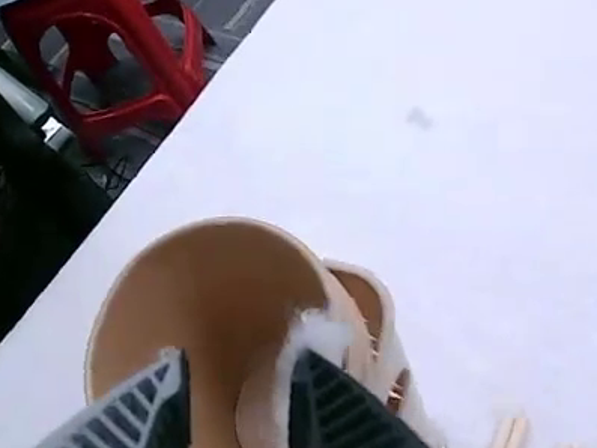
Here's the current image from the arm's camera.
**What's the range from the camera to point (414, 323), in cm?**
34.0 cm

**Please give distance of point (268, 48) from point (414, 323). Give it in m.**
0.196 m

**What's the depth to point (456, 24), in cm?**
40.7 cm

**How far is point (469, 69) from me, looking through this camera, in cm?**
39.3 cm

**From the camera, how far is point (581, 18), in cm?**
39.1 cm

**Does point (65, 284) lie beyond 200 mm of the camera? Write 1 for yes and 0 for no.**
1

